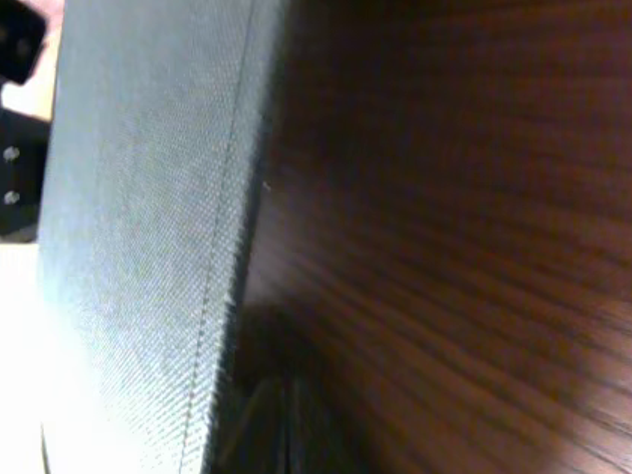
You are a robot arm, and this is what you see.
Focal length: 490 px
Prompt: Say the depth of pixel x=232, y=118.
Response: About 75 mm from the camera.

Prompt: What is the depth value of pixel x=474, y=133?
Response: 112 mm from the camera.

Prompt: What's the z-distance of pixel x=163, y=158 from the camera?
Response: About 90 mm.

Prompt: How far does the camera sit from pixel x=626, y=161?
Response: 88 mm.

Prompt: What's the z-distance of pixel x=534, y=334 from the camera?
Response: The depth is 105 mm.

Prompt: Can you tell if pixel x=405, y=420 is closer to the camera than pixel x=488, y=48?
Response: no

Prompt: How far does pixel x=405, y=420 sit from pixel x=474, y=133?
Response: approx 79 mm

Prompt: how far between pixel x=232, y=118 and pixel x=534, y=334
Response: 76 mm or so.

